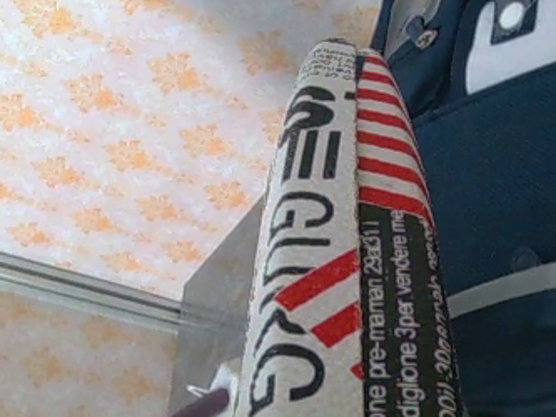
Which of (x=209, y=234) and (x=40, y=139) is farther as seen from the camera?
(x=209, y=234)

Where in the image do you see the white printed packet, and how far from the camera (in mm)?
[336, 279], 83 mm

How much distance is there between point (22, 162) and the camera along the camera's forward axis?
0.80 m

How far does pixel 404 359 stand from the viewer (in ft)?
0.26

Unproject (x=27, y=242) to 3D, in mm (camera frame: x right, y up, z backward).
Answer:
(-333, -48, -921)

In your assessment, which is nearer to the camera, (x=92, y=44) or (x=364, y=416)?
(x=364, y=416)

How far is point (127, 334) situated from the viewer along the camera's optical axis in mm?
990

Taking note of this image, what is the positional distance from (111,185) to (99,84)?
6.28 inches

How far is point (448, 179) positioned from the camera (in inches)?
12.02

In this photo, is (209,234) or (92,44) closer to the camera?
(92,44)

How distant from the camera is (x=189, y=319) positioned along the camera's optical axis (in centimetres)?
92.0

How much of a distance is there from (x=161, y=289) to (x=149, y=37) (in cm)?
45.6

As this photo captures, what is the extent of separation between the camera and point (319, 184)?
93 mm

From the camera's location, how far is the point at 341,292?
0.266 feet

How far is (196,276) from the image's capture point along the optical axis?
3.116ft

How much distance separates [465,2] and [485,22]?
3.3cm

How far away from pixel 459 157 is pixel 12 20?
49.3 cm

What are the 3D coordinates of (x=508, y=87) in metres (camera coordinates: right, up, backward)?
(0.104, 0.055, -0.289)
